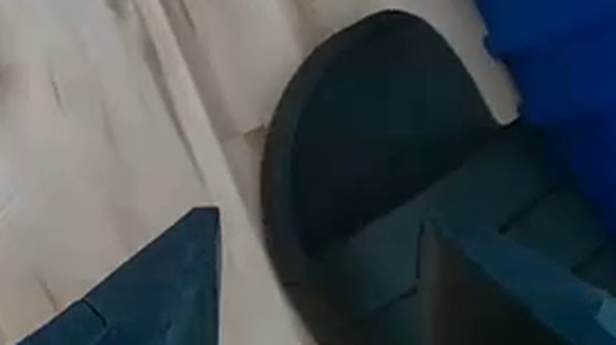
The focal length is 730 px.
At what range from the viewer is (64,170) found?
24.4 centimetres

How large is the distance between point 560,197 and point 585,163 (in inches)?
2.06

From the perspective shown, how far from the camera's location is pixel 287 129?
259 mm

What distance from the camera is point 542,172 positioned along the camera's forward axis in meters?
0.261

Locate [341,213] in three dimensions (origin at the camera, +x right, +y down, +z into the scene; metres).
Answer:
(0.011, 0.013, 0.250)

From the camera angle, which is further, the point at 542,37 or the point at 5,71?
the point at 542,37

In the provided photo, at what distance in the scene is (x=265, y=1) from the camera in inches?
11.21

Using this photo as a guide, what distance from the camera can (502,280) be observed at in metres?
0.080

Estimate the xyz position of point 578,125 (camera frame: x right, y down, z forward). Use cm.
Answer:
(10.6, -1.9, 29.7)

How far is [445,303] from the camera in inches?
3.73

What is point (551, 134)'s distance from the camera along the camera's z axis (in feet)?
1.024

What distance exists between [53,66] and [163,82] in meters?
0.040

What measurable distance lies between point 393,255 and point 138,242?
87mm

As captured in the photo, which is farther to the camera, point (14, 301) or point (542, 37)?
point (542, 37)

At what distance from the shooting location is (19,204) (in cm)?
23.6

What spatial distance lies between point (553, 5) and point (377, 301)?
131 millimetres

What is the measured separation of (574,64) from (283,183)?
0.121 meters

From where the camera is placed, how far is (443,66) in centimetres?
28.1

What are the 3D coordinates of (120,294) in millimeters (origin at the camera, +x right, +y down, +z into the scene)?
(-20, 13, 75)

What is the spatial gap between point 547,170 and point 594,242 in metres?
0.028
